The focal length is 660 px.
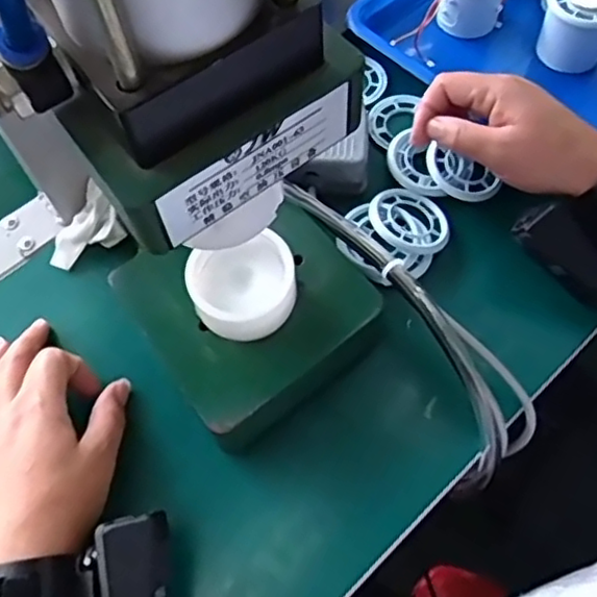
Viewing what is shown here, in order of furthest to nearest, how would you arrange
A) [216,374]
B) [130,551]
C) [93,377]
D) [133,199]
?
[93,377] → [216,374] → [130,551] → [133,199]

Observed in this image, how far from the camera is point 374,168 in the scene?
50.1 cm

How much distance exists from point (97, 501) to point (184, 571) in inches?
2.49

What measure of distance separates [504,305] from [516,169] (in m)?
0.102

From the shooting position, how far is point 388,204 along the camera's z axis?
1.519 feet

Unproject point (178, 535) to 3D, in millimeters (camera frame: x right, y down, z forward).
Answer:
(-67, 127, 395)

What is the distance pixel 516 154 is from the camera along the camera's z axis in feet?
1.316

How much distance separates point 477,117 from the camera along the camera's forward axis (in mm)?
425

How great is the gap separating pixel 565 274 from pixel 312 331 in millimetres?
163

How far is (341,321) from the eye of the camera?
1.304ft

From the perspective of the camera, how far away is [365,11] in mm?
532

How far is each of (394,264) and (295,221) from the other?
6.9 cm

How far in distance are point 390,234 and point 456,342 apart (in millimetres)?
85

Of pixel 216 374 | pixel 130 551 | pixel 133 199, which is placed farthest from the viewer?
pixel 216 374

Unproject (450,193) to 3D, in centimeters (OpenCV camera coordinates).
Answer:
(10.9, -7.7, 47.3)

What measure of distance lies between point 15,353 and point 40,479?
8.9 centimetres

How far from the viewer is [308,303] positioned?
0.403 meters

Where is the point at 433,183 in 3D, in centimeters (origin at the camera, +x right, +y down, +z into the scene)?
(9.8, -8.4, 47.5)

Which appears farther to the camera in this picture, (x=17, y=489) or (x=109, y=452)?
(x=109, y=452)

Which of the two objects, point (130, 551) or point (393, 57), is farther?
point (393, 57)

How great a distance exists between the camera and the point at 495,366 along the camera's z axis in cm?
40.8

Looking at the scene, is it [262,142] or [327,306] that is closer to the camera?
[262,142]

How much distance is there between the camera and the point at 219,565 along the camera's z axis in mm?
395
